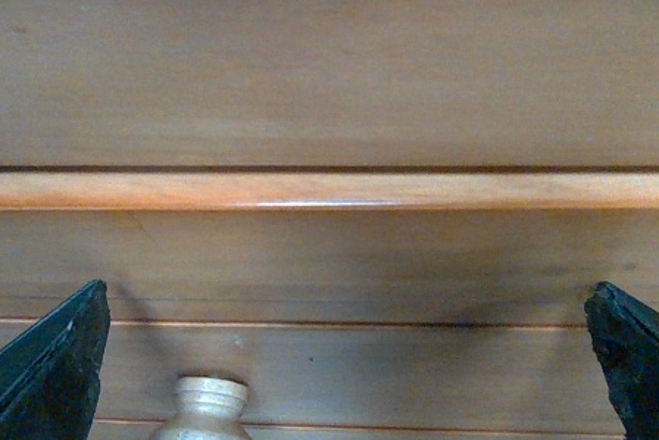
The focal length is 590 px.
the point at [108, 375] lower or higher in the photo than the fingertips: lower
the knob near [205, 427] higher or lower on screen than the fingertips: lower
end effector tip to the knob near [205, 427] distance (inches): 2
